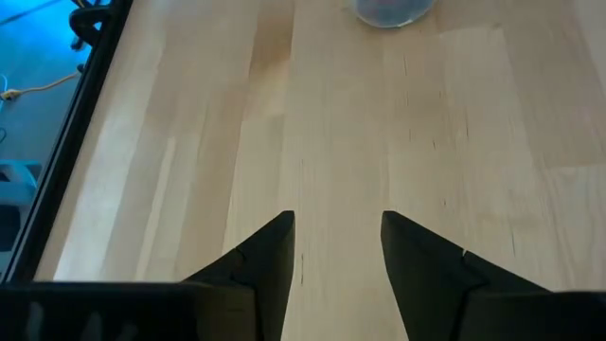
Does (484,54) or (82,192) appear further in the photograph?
(82,192)

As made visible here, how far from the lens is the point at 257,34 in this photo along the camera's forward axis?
0.352m

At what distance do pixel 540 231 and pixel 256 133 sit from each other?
0.770 feet

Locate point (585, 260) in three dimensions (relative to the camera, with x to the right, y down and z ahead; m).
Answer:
(0.163, 0.051, 0.177)

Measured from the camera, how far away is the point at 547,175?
0.653ft

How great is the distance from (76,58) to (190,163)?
268.9 cm

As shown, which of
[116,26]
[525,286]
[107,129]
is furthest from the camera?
[116,26]

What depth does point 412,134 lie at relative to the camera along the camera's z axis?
9.52 inches

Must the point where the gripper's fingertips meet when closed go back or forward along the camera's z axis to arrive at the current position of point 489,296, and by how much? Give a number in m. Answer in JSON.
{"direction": "back", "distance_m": 0.059}

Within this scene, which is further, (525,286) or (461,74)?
(461,74)

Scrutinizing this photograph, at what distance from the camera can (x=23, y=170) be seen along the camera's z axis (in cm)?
118.2

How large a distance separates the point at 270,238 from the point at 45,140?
259.1 cm

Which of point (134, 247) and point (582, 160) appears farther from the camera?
point (134, 247)

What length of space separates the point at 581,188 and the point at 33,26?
3.968 m

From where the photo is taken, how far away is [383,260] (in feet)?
0.684

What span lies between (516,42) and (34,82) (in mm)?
3180

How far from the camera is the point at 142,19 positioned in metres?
0.457

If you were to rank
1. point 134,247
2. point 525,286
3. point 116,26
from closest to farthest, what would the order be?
point 525,286 < point 134,247 < point 116,26

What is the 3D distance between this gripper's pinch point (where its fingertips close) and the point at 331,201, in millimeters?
135

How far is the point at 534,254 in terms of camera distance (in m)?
0.186

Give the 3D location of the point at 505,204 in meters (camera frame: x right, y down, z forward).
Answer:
(0.132, 0.020, 0.201)

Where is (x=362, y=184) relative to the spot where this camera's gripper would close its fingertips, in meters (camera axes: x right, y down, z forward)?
(0.034, -0.011, 0.132)

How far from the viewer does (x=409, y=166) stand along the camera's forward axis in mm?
233

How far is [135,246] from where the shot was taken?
0.297 metres

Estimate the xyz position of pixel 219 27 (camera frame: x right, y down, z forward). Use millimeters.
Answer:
(-108, -183, 383)

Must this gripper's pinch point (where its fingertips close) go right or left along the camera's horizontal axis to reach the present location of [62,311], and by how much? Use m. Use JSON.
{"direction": "left", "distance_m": 0.038}

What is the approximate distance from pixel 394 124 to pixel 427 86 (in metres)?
0.043
